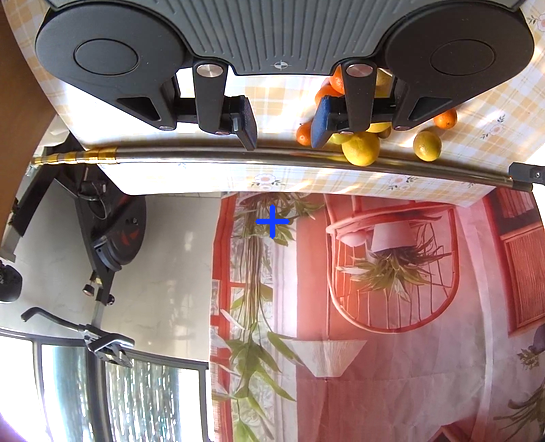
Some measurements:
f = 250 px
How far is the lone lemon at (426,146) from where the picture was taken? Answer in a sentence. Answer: The camera sees the lone lemon at (426,146) at a depth of 331 millimetres.
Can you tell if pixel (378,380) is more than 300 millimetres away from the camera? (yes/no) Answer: Yes
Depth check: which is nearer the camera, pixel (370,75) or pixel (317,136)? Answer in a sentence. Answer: Of pixel (370,75) and pixel (317,136), nearest the camera position is pixel (370,75).
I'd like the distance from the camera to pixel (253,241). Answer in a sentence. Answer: The depth at pixel (253,241) is 965 millimetres.
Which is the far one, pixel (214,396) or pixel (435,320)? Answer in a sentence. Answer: Depth comparison of pixel (214,396) and pixel (435,320): the farther is pixel (214,396).
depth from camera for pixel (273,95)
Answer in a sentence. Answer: The depth at pixel (273,95) is 299 millimetres.
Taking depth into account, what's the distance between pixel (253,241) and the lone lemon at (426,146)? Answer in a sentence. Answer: In the real scene, pixel (253,241) and the lone lemon at (426,146) are separated by 750 millimetres, point to point.
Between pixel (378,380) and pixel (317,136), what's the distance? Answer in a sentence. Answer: Pixel (317,136) lies at a distance from pixel (378,380) of about 731 millimetres.
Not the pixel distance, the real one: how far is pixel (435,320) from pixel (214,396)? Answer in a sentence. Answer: The direct distance between pixel (435,320) and pixel (214,396) works out to 842 millimetres.
